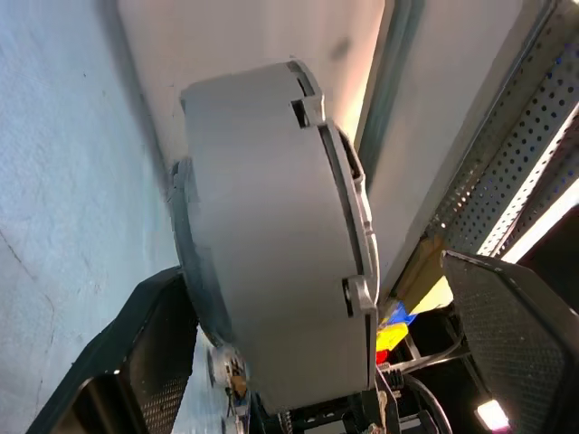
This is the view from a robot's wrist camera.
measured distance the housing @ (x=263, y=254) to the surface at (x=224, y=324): 0.019 meters
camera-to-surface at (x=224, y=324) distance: 0.079 meters
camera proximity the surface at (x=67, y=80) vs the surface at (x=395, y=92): the surface at (x=67, y=80)
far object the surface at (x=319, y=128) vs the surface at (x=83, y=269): the surface at (x=83, y=269)
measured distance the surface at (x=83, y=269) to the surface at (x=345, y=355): 0.248 meters
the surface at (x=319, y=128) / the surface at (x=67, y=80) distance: 0.323 meters
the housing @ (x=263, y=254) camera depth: 0.074 meters
